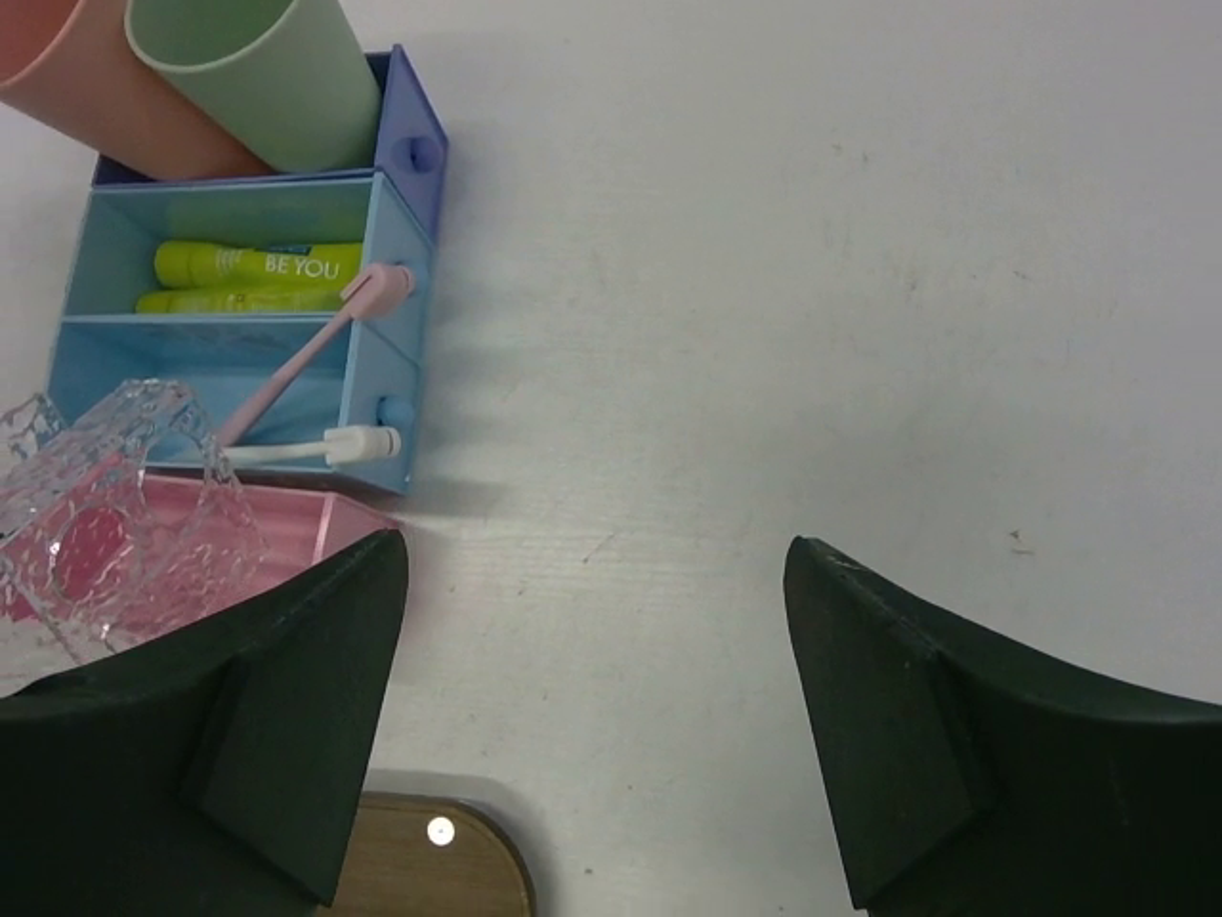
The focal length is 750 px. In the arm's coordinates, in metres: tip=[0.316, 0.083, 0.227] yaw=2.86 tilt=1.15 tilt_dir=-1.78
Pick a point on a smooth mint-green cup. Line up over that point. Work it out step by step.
Smooth mint-green cup: pixel (249, 75)
Going straight down, the gripper lands at: (671, 620)
Gap right in the picture ≈ -0.164 m
Gap up in the picture ≈ 0.216 m
Picture right, in the arm's axes = (cos(yaw), sin(yaw)) = (cos(2.86), sin(2.86)) = (-0.961, 0.278)
Picture up, in the arm's axes = (-sin(yaw), cos(yaw)) = (-0.278, -0.961)
Move = gap right * picture right + gap up * picture up = -0.164 * (-0.961, 0.278) + 0.216 * (-0.278, -0.961) = (0.098, -0.253) m
Goal = tip + move = (0.316, 0.083) + (0.098, -0.253) = (0.414, -0.170) m
Length of the move = sqrt(0.098^2 + (-0.253)^2) = 0.271 m
Lined up before the move (within 0.02 m)? 0.271 >= 0.02, so no
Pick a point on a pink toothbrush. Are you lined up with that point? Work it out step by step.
Pink toothbrush: pixel (379, 291)
Going straight down, the gripper lands at: (671, 620)
Gap right in the picture ≈ -0.119 m
Gap up in the picture ≈ 0.134 m
Picture right, in the arm's axes = (cos(yaw), sin(yaw)) = (cos(2.86), sin(2.86)) = (-0.961, 0.278)
Picture up, in the arm's axes = (-sin(yaw), cos(yaw)) = (-0.278, -0.961)
Move = gap right * picture right + gap up * picture up = -0.119 * (-0.961, 0.278) + 0.134 * (-0.278, -0.961) = (0.077, -0.162) m
Goal = tip + move = (0.316, 0.083) + (0.077, -0.162) = (0.393, -0.079) m
Length of the move = sqrt(0.077^2 + (-0.162)^2) = 0.179 m
Lined up (within 0.02 m)? 0.179 >= 0.02, so no
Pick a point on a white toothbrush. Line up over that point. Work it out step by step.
White toothbrush: pixel (306, 449)
Going straight down, the gripper lands at: (671, 620)
Gap right in the picture ≈ -0.158 m
Gap up in the picture ≈ 0.070 m
Picture right, in the arm's axes = (cos(yaw), sin(yaw)) = (cos(2.86), sin(2.86)) = (-0.961, 0.278)
Picture up, in the arm's axes = (-sin(yaw), cos(yaw)) = (-0.278, -0.961)
Move = gap right * picture right + gap up * picture up = -0.158 * (-0.961, 0.278) + 0.070 * (-0.278, -0.961) = (0.132, -0.111) m
Goal = tip + move = (0.316, 0.083) + (0.132, -0.111) = (0.448, -0.028) m
Length of the move = sqrt(0.132^2 + (-0.111)^2) = 0.172 m
Lined up before the move (within 0.02 m)? 0.172 >= 0.02, so no
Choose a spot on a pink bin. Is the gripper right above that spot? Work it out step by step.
Pink bin: pixel (306, 516)
Going straight down, the gripper lands at: (671, 620)
Gap right in the picture ≈ -0.170 m
Gap up in the picture ≈ 0.045 m
Picture right, in the arm's axes = (cos(yaw), sin(yaw)) = (cos(2.86), sin(2.86)) = (-0.961, 0.278)
Picture up, in the arm's axes = (-sin(yaw), cos(yaw)) = (-0.278, -0.961)
Move = gap right * picture right + gap up * picture up = -0.170 * (-0.961, 0.278) + 0.045 * (-0.278, -0.961) = (0.151, -0.091) m
Goal = tip + move = (0.316, 0.083) + (0.151, -0.091) = (0.467, -0.008) m
Length of the move = sqrt(0.151^2 + (-0.091)^2) = 0.176 m
Lined up (within 0.02 m)? 0.176 >= 0.02, so no
